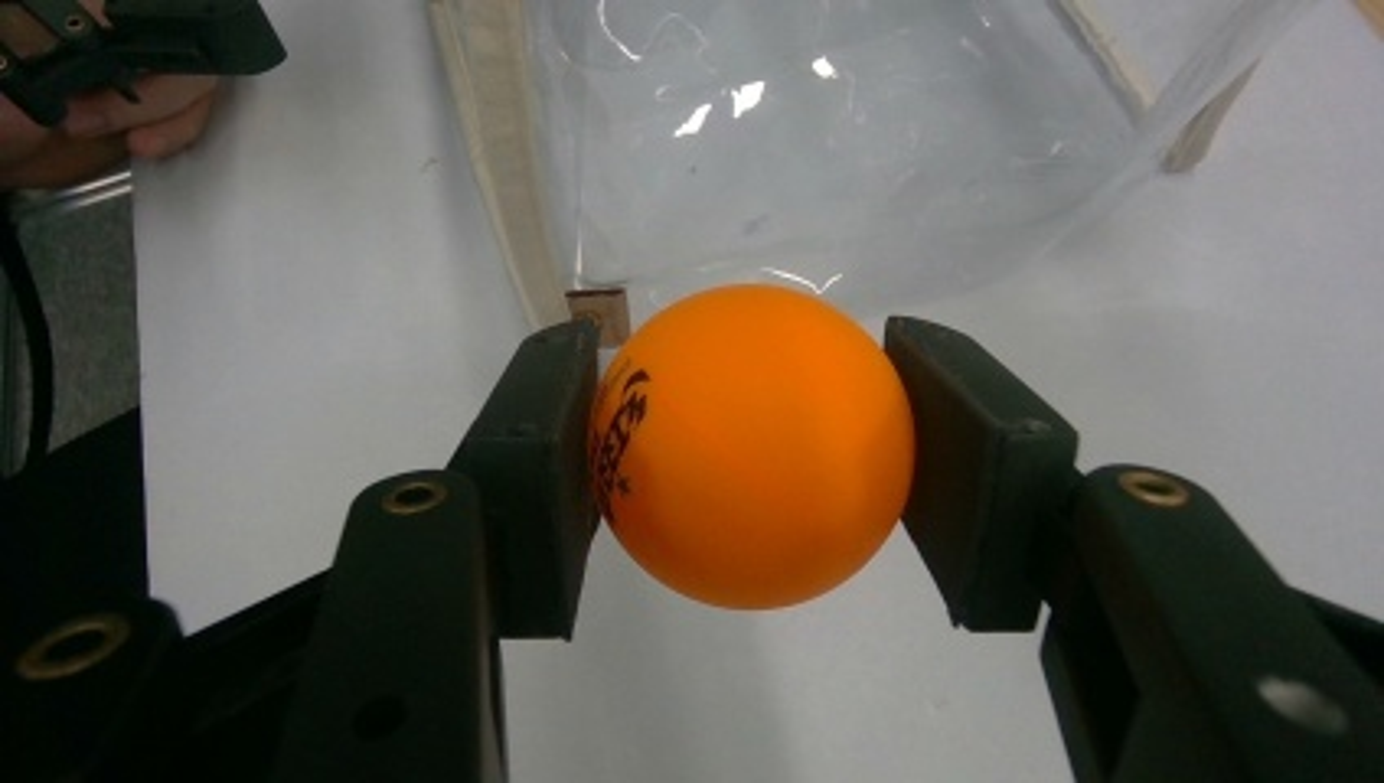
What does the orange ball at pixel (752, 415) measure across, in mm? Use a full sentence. To fit around the orange ball at pixel (752, 415), the fingers should spread 41 millimetres.
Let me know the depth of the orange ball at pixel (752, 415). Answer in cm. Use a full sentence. The orange ball at pixel (752, 415) appears at a camera distance of 8.4 centimetres.
